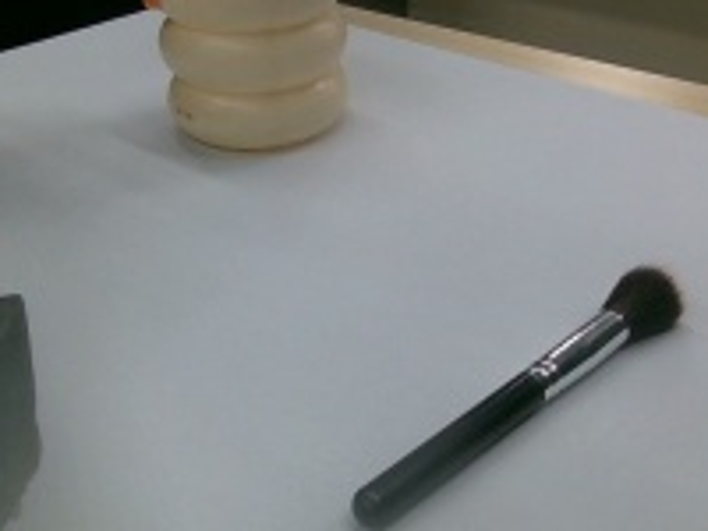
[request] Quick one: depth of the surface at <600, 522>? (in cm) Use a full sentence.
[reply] The surface at <600, 522> sits 21cm from the camera.
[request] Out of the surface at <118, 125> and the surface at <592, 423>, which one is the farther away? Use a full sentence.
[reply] In terms of distance to the camera, between the surface at <118, 125> and the surface at <592, 423> the larger belongs to the surface at <118, 125>.
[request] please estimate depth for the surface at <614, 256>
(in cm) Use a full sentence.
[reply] The surface at <614, 256> lies at roughly 32cm from the camera.
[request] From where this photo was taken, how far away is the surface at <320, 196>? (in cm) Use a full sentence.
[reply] The estimated depth of the surface at <320, 196> from the camera is 37cm.
